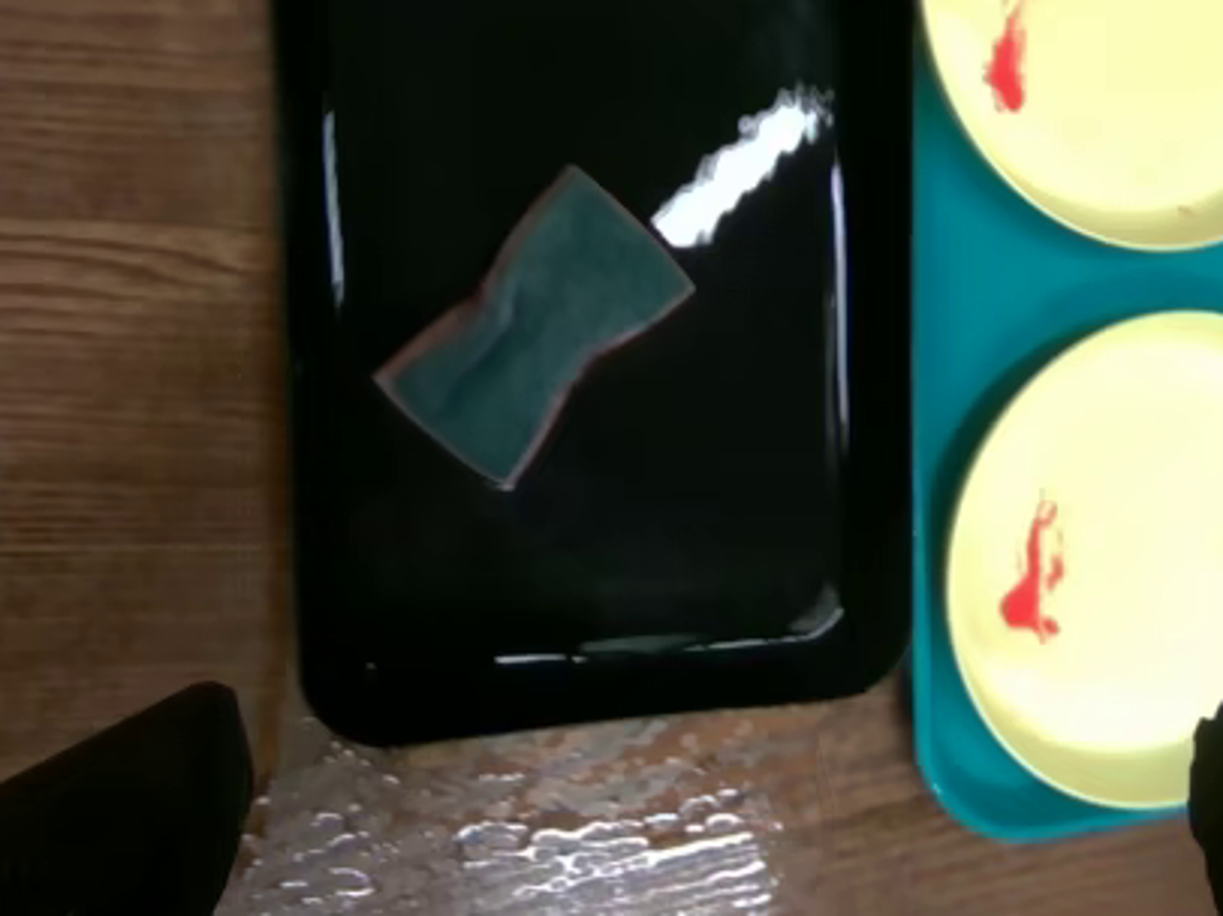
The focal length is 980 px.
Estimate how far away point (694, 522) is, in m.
0.338
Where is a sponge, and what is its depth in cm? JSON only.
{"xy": [534, 326], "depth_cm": 29.9}
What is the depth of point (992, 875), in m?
0.382
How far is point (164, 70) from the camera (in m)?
0.289
